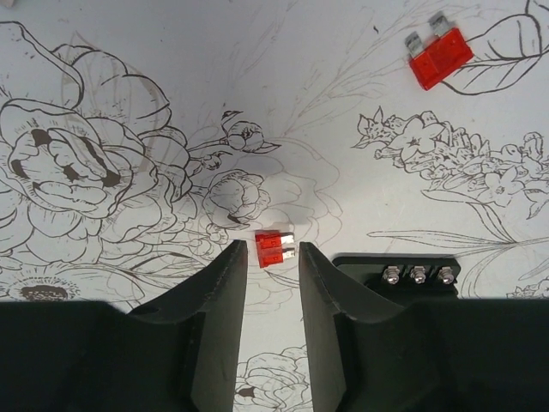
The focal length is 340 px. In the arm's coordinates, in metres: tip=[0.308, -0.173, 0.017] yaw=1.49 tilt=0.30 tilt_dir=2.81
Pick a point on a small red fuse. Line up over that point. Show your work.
Small red fuse: at (433, 63)
Spot straight below the gripper: (259, 228)
Gap right in the image ≈ 0.064 m
Gap up in the image ≈ 0.074 m
Image right, in the arm's axes = (cos(yaw), sin(yaw)) = (cos(1.49), sin(1.49)) = (0.081, 0.997)
Image up, in the arm's axes = (-sin(yaw), cos(yaw)) = (-0.997, 0.081)
Move = gap right × image right + gap up × image up = 0.064 × (0.081, 0.997) + 0.074 × (-0.997, 0.081) = (-0.069, 0.070) m
New position = tip + move = (0.308, -0.173) + (-0.069, 0.070) = (0.239, -0.103) m
Distance to move = √((-0.069)² + 0.070²) = 0.098 m
Lined up already (within 0.02 m)? 0.098 ≥ 0.02, so no
